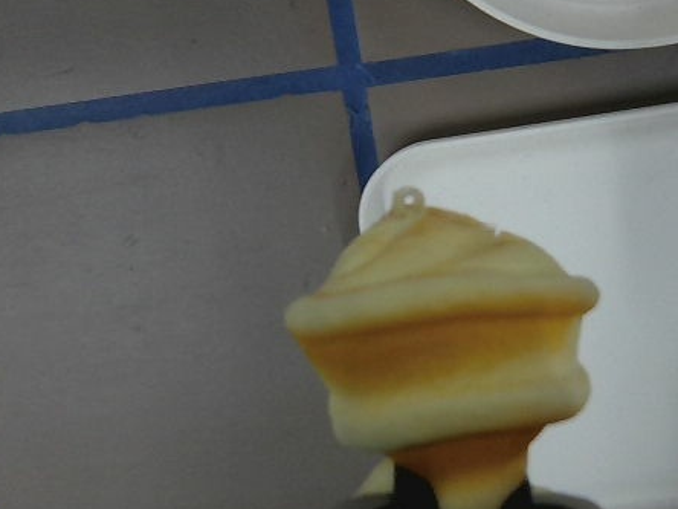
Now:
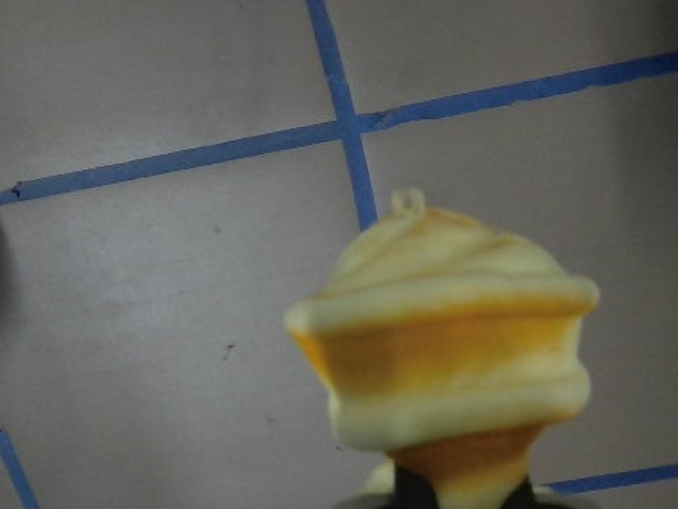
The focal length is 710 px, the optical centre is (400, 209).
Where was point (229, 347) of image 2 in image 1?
out of view
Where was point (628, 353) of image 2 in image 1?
[180, 417]
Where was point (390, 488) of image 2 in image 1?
on the gripper
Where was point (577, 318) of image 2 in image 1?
moved
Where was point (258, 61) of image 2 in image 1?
out of view
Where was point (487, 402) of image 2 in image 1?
moved
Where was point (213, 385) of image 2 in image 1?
out of view
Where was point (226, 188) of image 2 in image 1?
out of view
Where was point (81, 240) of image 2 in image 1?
out of view
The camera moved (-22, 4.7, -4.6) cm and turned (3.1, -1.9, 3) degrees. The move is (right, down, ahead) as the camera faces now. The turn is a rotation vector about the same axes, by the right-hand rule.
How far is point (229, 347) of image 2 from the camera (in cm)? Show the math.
In image 1: out of view, so can't triangulate
Depth by eye ≈ 40.3 cm
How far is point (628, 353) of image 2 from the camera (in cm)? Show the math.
In image 1: (180, 417)
Lens distortion: small
Corrected for the turn = (180, 417) rotated by (-3.1, 1.9, -3) degrees = (214, 468)
Disparity in x = 214 - 628 = -414 px
Pixels from centre = 214 - 400 = -186 px
Depth = (focal length × move right - pixels from centre × move ahead) / disparity = (710 × (-22) - (-186) × (-4.6)) / (-414) = (-15620 - 855.6) / (-414) = -16475.6 / (-414) = 39.8 cm
